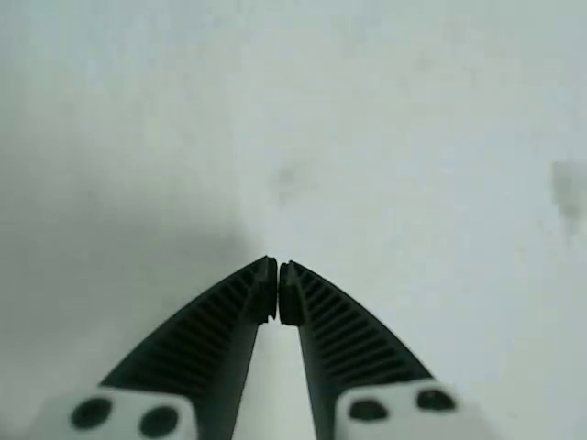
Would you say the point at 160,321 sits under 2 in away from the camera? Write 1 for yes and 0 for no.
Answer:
0
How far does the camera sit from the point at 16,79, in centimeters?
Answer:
approx. 12.0 cm
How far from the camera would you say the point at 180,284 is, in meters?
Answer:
approx. 0.138 m
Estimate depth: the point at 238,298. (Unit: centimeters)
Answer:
approx. 11.0 cm
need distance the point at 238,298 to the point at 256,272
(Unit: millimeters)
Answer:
approx. 14 mm
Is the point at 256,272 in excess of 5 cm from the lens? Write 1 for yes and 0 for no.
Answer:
1
